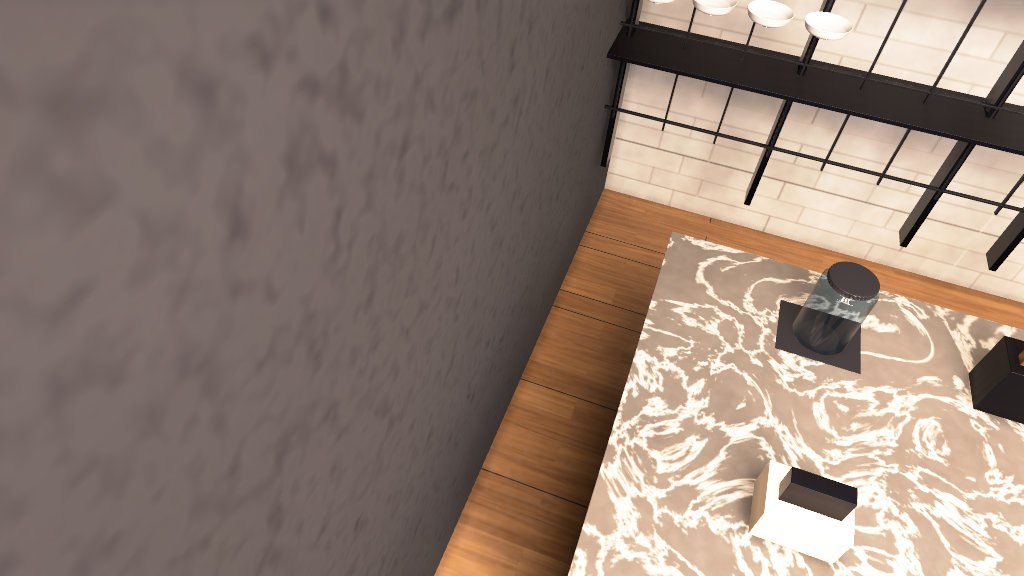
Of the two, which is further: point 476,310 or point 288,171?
point 476,310

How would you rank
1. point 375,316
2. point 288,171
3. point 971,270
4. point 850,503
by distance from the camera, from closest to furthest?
1. point 288,171
2. point 375,316
3. point 850,503
4. point 971,270

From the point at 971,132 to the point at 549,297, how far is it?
1.910 meters

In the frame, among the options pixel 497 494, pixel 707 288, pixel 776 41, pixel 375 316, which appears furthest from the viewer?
pixel 776 41

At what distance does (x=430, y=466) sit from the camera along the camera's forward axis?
203.1 cm

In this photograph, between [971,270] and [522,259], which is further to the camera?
[971,270]

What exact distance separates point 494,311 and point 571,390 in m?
1.169

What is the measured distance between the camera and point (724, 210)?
4167 mm

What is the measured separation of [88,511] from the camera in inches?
26.49

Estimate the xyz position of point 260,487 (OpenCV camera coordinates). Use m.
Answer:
(-0.378, 0.300, 1.013)

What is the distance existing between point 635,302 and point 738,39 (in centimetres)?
145.5

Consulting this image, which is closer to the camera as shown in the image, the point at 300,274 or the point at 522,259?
the point at 300,274

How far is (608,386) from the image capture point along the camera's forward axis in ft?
10.863

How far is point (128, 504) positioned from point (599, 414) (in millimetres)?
2631

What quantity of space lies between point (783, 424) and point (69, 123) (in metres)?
1.989

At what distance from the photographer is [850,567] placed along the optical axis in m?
1.754

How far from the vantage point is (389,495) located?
1697 mm

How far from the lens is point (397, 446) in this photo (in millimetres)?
1636

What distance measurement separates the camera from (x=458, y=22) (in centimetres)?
121.0

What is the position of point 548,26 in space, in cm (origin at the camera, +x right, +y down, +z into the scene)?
(9.9, -70.6, 181.8)

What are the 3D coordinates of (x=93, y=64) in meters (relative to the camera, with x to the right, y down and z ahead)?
(-0.328, -0.175, 0.528)

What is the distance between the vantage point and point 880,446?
79.09 inches

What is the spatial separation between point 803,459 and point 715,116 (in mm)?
2337
